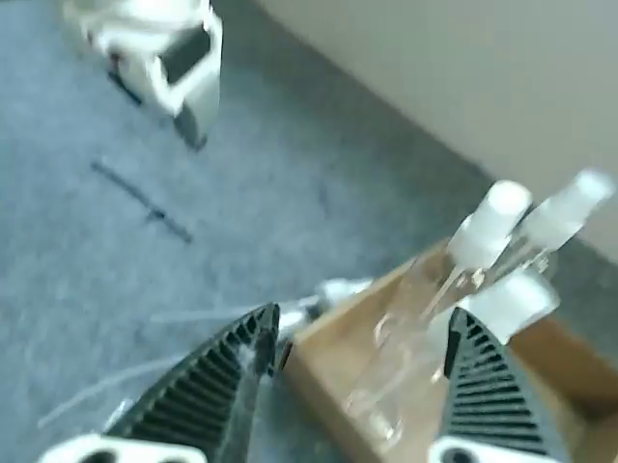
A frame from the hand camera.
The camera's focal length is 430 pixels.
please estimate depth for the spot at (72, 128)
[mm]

360 millimeters

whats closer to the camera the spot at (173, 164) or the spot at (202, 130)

the spot at (202, 130)

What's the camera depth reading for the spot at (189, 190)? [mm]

341 millimeters

